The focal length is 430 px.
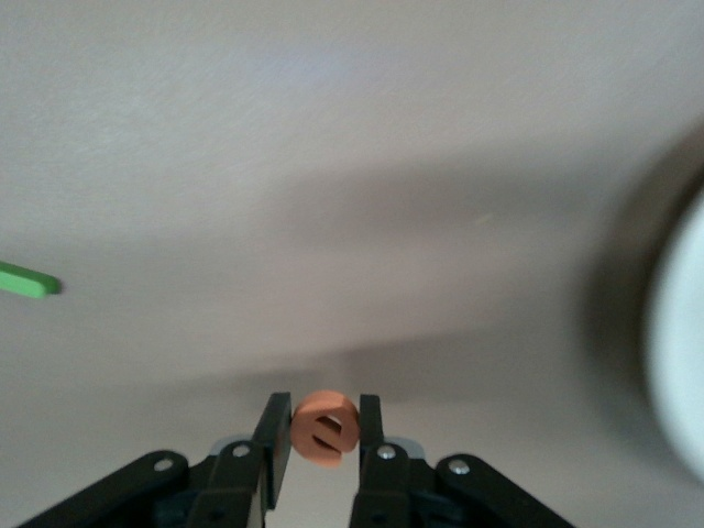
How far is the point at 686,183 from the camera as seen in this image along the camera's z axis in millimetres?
172

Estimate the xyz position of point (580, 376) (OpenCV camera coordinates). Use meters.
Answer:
(0.104, 0.051, 0.195)

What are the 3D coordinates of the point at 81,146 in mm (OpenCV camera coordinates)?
(-112, -49, 173)

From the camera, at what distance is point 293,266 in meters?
0.185

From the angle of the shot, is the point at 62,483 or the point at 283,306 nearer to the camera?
the point at 283,306

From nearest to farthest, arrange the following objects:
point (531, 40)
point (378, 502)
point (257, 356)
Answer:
point (378, 502) → point (531, 40) → point (257, 356)

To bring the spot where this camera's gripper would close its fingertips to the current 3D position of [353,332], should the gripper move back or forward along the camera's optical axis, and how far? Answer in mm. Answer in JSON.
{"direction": "forward", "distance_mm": 28}

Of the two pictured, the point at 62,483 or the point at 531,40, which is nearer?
the point at 531,40

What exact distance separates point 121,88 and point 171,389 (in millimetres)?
134

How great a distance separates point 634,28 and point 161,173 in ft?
0.634

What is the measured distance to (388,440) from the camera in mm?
126

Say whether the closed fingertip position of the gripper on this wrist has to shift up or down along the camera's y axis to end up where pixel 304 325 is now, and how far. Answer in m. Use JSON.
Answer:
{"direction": "up", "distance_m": 0.033}

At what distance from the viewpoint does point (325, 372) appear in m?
0.197

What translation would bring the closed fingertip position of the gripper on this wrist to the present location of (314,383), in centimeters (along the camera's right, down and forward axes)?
(-0.8, -0.5, 3.5)

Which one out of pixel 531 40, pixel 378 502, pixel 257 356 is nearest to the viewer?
pixel 378 502

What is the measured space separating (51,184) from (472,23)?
0.597 feet

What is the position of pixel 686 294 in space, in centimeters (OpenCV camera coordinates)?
(13.7, 1.2, 17.3)

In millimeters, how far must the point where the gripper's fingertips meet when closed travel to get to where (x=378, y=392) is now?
42

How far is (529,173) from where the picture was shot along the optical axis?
0.173m

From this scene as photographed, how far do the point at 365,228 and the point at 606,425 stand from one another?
0.149 metres

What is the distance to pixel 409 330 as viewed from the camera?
191 mm

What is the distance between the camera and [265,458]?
0.121m

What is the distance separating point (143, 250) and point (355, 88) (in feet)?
0.370

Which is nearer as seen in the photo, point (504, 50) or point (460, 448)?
point (504, 50)

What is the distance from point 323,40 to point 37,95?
11.6cm

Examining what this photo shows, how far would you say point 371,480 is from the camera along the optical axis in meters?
0.105

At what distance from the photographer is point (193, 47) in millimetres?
163
